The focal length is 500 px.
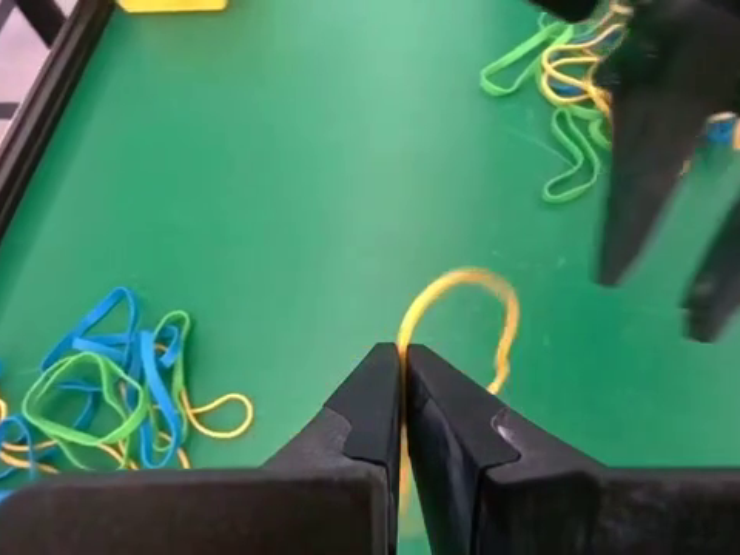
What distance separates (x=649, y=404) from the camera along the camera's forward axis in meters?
0.248

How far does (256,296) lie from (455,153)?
15.5cm

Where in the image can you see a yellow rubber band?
[464,315]

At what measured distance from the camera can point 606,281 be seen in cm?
15.9

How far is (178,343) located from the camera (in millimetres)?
267

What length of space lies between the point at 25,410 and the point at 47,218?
0.481 ft

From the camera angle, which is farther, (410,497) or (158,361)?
(158,361)

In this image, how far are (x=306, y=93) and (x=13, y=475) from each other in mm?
296

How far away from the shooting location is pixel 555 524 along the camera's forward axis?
4.2 centimetres

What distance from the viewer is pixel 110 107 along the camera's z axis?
374mm

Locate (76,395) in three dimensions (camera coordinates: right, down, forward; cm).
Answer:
(-16.6, 6.6, 27.4)

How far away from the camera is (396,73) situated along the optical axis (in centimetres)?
35.9

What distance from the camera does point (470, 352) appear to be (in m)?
0.267

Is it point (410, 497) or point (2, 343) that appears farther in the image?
point (2, 343)

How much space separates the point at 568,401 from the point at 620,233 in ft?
0.409

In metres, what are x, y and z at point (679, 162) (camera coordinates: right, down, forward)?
(0.090, -0.034, 0.148)

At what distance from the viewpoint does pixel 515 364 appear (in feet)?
0.862

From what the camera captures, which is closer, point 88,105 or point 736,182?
point 736,182
